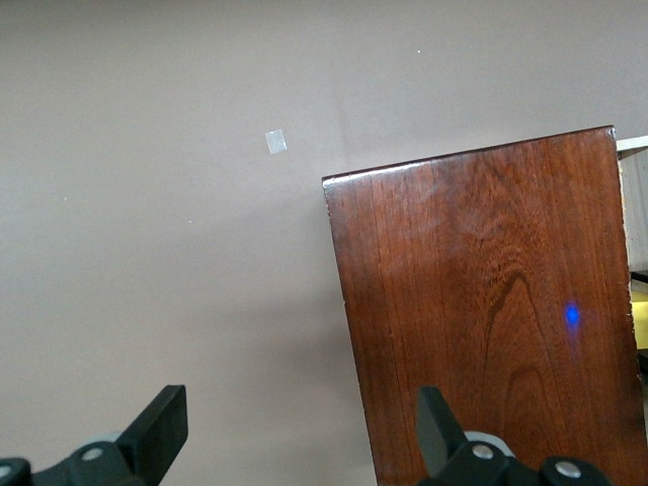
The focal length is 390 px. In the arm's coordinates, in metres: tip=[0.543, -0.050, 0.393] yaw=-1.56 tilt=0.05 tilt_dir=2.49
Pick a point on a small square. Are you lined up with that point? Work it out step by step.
Small square: at (275, 139)
Where the gripper would land: (329, 255)
Offset right in the picture: about -0.070 m
Offset up in the picture: about 0.162 m
Picture right, in the arm's axes = (cos(yaw), sin(yaw)) = (cos(-1.56), sin(-1.56)) = (0.011, -1.000)
Picture up, in the arm's axes = (-sin(yaw), cos(yaw)) = (1.000, 0.011)
Move = offset right * picture right + offset up * picture up = -0.070 * (0.011, -1.000) + 0.162 * (1.000, 0.011) = (0.161, 0.072) m
Goal = tip + move = (0.543, -0.050) + (0.161, 0.072) = (0.704, 0.022) m
Distance to move = sqrt(0.161^2 + 0.072^2) = 0.176 m
Lined up (within 0.02 m)? 0.176 >= 0.02, so no
